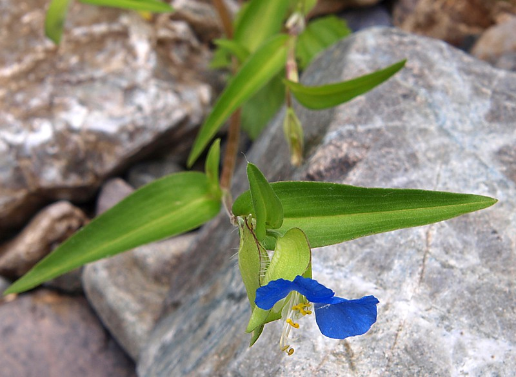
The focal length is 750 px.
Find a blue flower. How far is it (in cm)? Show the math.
Pixel: (323, 307)
Endpoints: (256, 294), (375, 321)
Span in the image = √((375 − 256)² + (321 − 294)²) = 122 px
Actual span ≈ 2.3 cm
Distance from the camera = focal length × actual span / span in the image = 750 × 2.3 / 122 = 14.1 cm
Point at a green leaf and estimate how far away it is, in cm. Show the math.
Pixel: (358, 209)
Endpoints: (233, 211), (496, 201)
Span in the image = √((496 − 233)² + (211 − 201)²) = 263 px
Actual span ≈ 5.7 cm
Distance from the camera = focal length × actual span / span in the image = 750 × 5.7 / 263 = 16.3 cm
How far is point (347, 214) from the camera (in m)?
0.164
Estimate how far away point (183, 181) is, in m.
0.213
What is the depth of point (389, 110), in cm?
21.7
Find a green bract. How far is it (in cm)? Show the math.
Pixel: (284, 268)
Endpoints: (250, 331), (302, 231)
Span in the image = √((302 − 250)² + (331 − 231)²) = 113 px
Actual span ≈ 2.2 cm
Distance from the camera = focal length × actual span / span in the image = 750 × 2.2 / 113 = 14.6 cm
